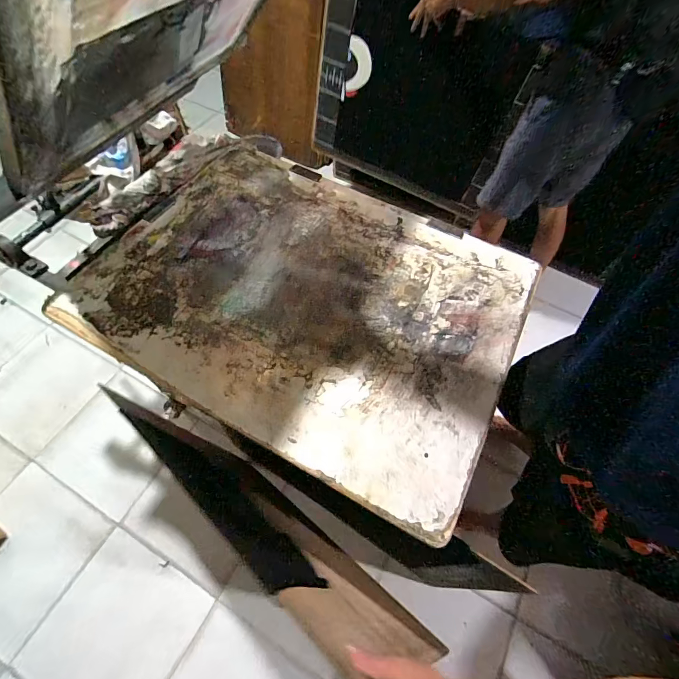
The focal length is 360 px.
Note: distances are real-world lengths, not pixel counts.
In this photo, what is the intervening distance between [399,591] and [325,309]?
1.002 m

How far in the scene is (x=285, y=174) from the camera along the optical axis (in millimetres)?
880

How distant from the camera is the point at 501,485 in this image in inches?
46.38

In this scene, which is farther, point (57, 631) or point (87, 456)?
point (87, 456)

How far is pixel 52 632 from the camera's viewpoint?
1011 mm

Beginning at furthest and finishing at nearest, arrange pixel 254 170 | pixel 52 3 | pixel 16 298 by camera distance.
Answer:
pixel 16 298
pixel 254 170
pixel 52 3

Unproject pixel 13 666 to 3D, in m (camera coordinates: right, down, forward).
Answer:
(-0.881, 0.884, 0.965)

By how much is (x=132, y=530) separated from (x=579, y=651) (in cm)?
137.5

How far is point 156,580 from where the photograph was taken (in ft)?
3.618

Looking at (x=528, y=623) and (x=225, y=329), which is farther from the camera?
(x=528, y=623)

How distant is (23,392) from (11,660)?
0.824 meters

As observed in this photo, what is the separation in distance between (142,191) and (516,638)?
5.131 feet

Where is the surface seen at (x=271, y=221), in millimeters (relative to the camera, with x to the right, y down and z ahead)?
(-149, -258, 781)

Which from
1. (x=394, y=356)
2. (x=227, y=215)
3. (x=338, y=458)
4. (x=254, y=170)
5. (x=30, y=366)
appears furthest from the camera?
(x=30, y=366)

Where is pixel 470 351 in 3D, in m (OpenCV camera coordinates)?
(0.241, 0.022, 0.655)

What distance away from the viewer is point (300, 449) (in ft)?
1.810

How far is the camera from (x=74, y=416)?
51.78 inches

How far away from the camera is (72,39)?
1.248 ft

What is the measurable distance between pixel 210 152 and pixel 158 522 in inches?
43.61

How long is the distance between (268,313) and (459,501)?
45.1 cm

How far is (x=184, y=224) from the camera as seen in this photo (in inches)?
30.45

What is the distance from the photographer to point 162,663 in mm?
1005

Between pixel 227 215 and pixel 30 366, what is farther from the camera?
pixel 30 366
